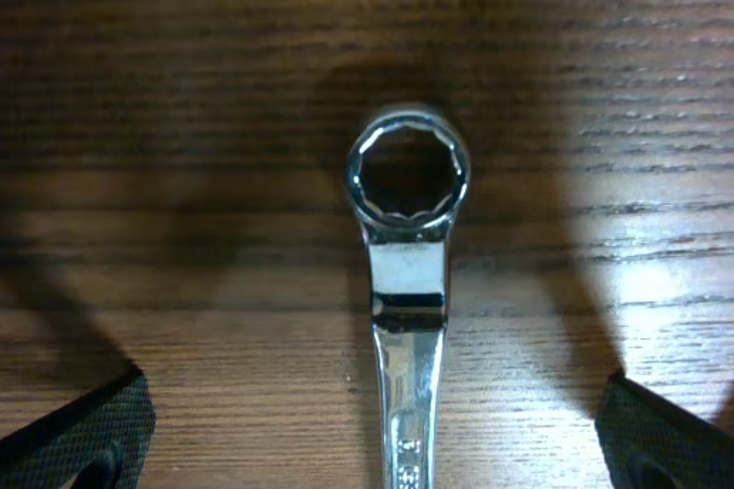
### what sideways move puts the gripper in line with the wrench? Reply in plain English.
The left/right displacement of the wrench relative to the tool tip is 0.5 cm to the right.

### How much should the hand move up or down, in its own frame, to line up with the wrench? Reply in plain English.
In the gripper frame, the vertical correction needed to align with the wrench is 4.0 cm up.

